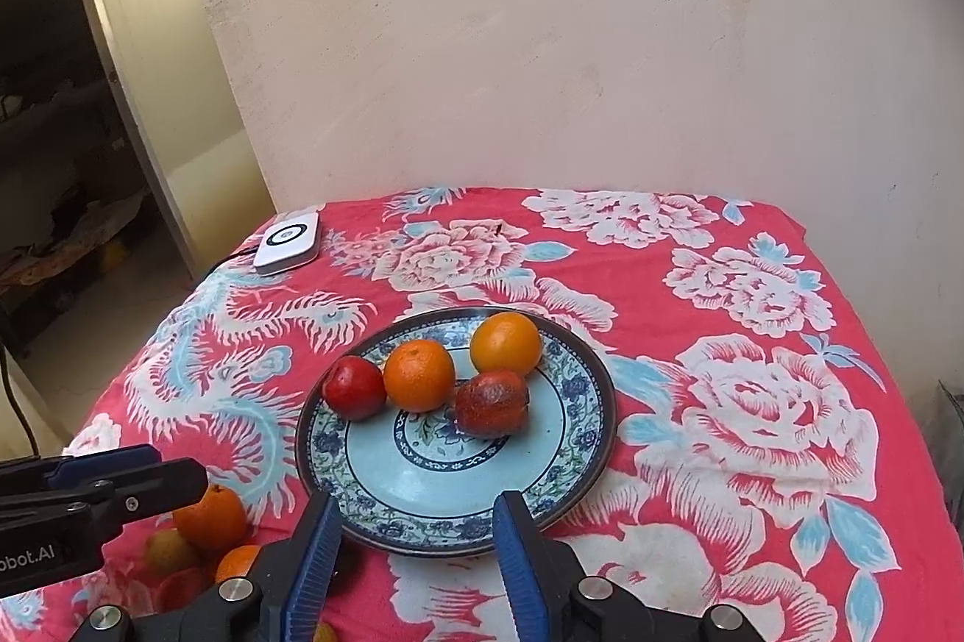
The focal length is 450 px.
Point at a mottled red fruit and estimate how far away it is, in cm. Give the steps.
Location: (354, 388)
Endpoints: (332, 366), (378, 411)
Apparent size = sqrt((378 - 332)**2 + (411 - 366)**2) = 64 px
Actual size ~ 3.1 cm
Distance from the camera = focal length * actual size / apparent size = 450 * 3.1 / 64 = 21.8 cm
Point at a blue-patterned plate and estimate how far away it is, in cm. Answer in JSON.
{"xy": [416, 488], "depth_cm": 19.0}
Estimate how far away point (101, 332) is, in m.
1.761
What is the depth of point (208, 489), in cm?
18.0
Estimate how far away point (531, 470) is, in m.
0.184
